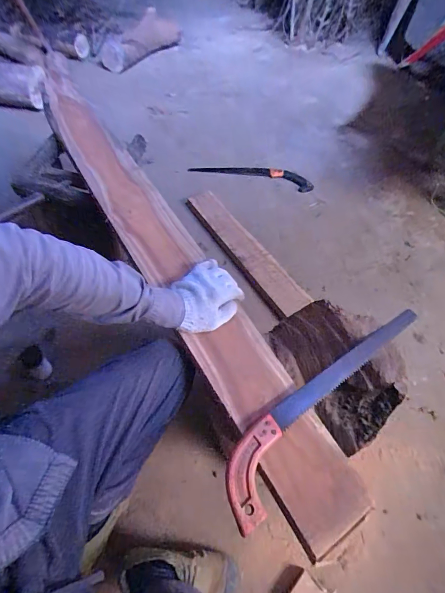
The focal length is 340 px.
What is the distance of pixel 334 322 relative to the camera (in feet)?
2.190

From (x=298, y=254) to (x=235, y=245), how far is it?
286 mm

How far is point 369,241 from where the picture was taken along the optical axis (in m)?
1.308

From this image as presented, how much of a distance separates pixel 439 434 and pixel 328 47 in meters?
2.303

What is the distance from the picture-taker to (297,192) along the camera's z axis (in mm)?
1411

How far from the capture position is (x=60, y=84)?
3.596 feet

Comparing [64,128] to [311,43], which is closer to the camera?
[64,128]

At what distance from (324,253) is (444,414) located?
649 millimetres

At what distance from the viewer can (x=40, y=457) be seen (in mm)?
472

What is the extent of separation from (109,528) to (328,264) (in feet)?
3.431

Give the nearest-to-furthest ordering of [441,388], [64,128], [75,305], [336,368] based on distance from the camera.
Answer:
[75,305], [336,368], [64,128], [441,388]

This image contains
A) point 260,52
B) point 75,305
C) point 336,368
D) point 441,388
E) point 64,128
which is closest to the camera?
point 75,305

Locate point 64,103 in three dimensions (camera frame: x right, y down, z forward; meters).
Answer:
(-0.472, -0.579, 1.026)

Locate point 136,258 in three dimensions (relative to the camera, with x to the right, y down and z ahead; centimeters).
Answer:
(-17.6, -7.7, 70.0)

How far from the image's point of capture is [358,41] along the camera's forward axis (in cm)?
213.4

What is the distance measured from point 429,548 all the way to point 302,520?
0.576 m

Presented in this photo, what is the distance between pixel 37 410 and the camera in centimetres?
50.6

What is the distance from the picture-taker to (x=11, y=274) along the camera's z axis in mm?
367

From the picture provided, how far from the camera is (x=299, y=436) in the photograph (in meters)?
0.518

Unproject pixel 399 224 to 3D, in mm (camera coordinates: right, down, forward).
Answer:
(709, -289, 1375)

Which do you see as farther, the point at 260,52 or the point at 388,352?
the point at 260,52

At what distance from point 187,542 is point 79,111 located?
1.156 metres
